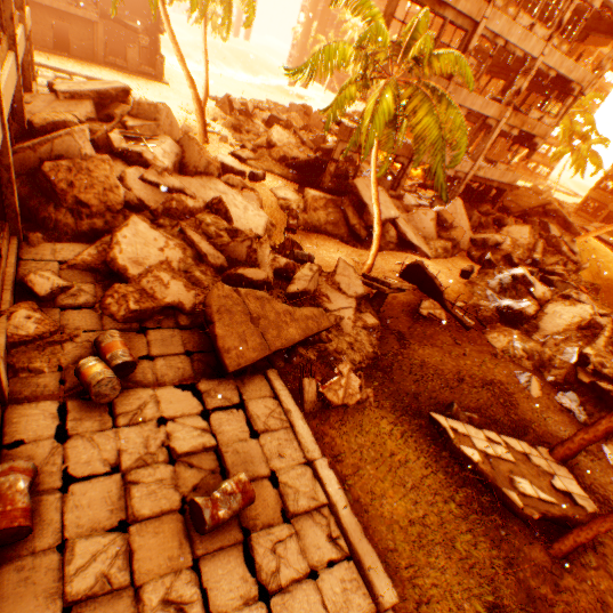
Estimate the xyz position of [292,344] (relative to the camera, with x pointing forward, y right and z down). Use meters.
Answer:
(9.22, -0.36, 0.97)

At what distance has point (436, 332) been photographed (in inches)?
557

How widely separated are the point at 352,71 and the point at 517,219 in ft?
148

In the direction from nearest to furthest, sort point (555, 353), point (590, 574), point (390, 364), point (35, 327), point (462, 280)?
point (35, 327) < point (590, 574) < point (390, 364) < point (555, 353) < point (462, 280)

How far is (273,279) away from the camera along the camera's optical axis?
1084 cm

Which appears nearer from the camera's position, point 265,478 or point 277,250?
point 265,478

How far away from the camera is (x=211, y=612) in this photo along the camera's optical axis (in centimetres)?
490

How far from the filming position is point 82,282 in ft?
29.3

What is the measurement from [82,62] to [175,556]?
36.2m

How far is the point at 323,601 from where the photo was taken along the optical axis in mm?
5467

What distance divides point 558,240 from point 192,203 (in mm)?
21917

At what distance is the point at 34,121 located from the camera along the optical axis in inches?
421

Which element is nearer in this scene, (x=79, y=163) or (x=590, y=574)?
(x=590, y=574)

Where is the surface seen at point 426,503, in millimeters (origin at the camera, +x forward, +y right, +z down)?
(7619, 2498, 4150)

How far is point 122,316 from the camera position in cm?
839

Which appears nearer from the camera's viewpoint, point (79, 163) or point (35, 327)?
point (35, 327)

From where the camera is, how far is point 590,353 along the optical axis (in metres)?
13.4

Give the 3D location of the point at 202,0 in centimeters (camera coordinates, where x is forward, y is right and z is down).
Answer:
(2385, -671, -1956)

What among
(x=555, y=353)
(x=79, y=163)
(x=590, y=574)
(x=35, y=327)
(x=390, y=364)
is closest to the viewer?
(x=35, y=327)

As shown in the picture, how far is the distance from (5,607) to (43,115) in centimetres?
1260

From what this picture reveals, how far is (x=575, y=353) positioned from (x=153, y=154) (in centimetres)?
1715

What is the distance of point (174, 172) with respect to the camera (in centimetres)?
1362

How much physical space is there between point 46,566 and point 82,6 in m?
36.5
